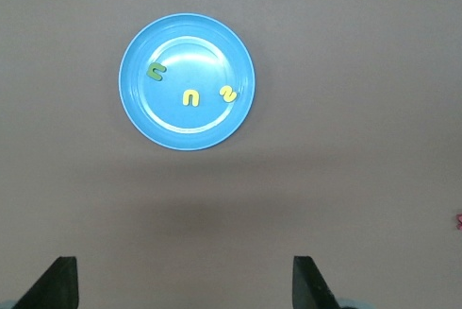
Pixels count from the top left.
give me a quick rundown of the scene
A round blue plate sits on a plain grey-brown surface with three small curved pieces on it, two yellow and one green. Two dark gripper fingers show at the bottom edge, and part of a small red object is just visible at the right edge.

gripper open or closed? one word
Open

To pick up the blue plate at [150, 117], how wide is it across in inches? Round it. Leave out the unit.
8

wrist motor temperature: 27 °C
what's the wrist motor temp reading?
The wrist motor temperature reads 27 °C.

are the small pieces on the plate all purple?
No, two of them are yellow and one is green.

